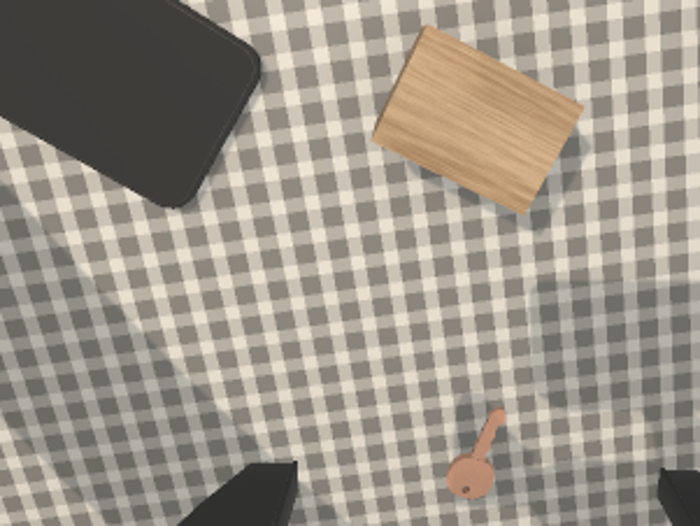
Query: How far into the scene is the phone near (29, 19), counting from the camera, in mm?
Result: 240
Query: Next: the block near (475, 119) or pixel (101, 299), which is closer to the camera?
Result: block near (475, 119)
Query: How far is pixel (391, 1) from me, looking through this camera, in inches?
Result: 9.2
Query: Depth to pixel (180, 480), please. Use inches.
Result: 12.3
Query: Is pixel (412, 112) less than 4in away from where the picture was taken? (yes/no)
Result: No.
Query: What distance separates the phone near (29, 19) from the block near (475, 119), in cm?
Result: 16.8
